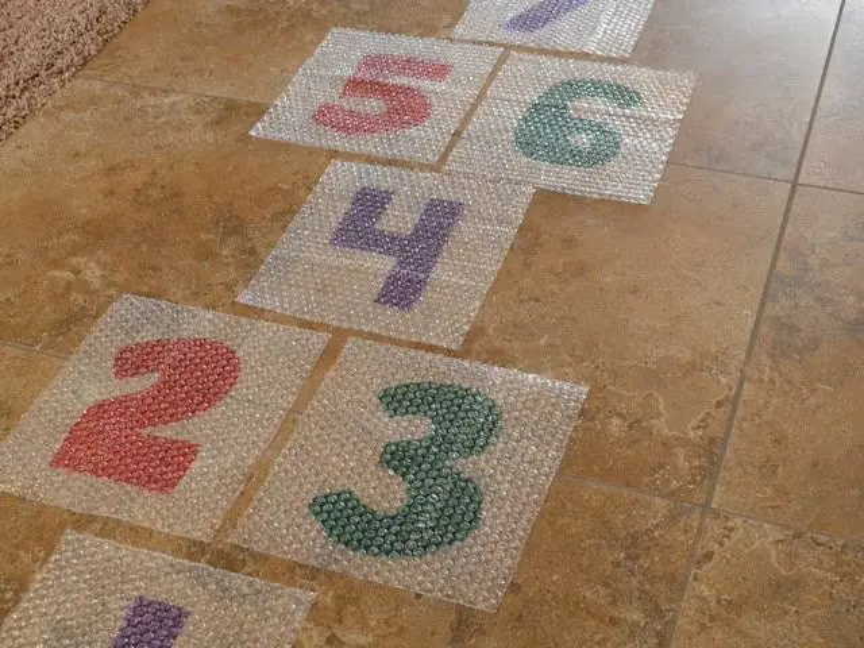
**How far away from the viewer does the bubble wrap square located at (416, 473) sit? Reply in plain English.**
The bubble wrap square located at (416, 473) sits about 1.49 m away.

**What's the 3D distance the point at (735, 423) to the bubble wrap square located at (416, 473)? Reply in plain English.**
Approximately 0.29 m.

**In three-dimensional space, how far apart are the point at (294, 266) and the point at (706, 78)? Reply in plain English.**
I'd say 0.51 m.

